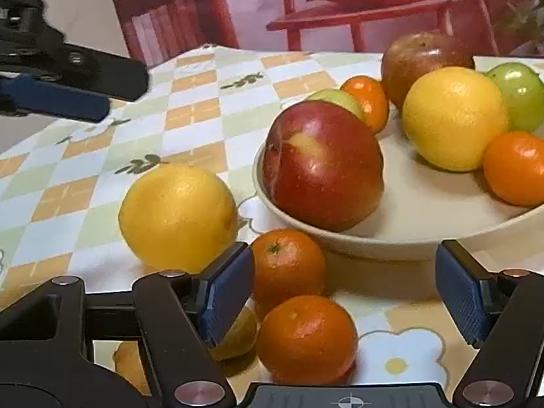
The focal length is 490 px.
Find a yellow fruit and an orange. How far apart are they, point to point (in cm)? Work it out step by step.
Yellow fruit: at (453, 113), depth ≈ 24.9 cm
Orange: at (525, 172), depth ≈ 22.2 cm
Difference in the image plane ≈ 4.2 cm
Depth difference = 24.9 - 22.2 = 2.7 cm
Straight-line distance = √(difference in the image plane² + depth difference²) = √(4.2² + 2.7²) = 5.0 cm
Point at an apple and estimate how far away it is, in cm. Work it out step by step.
Position in the image: (321, 161)
Opposite edges: (264, 148), (382, 181)
Apparent size = √((382 - 264)² + (181 - 148)²) = 123 px
True size ≈ 6.1 cm
Distance from the camera = focal length · true size / apparent size = 490 · 6.1 / 123 = 24.3 cm
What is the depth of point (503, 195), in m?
0.233
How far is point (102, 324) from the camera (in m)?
0.082
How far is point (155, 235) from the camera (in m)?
0.213
